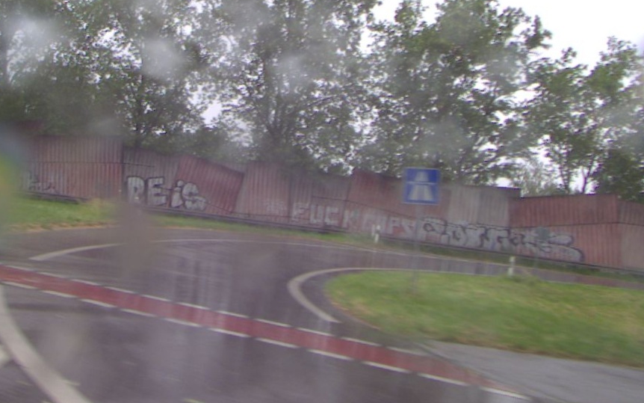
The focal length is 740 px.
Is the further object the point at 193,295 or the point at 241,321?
the point at 193,295

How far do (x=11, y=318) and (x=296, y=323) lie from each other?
4997 millimetres

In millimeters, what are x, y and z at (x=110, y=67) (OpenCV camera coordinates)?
(-15656, -9584, 53077)

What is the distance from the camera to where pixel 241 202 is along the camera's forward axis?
165ft

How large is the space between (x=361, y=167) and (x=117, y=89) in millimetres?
17005

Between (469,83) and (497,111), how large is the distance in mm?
2696

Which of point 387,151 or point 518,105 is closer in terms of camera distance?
point 387,151

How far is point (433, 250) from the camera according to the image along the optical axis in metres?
49.4

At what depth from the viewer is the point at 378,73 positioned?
50.5 metres

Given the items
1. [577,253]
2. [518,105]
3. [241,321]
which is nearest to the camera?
[241,321]

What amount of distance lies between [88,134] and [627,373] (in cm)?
5565

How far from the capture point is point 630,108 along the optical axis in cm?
4838

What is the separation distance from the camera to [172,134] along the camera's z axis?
58.0 meters

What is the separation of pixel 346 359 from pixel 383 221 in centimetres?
4135

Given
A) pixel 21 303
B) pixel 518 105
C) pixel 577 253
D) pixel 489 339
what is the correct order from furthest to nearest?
pixel 518 105 → pixel 577 253 → pixel 489 339 → pixel 21 303

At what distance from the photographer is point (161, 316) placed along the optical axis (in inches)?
396

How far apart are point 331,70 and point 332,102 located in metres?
2.06

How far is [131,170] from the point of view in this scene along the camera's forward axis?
5011 cm

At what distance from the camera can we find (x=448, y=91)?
47.6 metres

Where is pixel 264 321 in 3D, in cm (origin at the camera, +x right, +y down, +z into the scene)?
(-92, 181, 1158)

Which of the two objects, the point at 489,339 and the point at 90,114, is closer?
the point at 489,339

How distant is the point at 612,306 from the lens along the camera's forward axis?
32.1 metres

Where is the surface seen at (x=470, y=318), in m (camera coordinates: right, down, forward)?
(2.76, 2.13, 14.60)
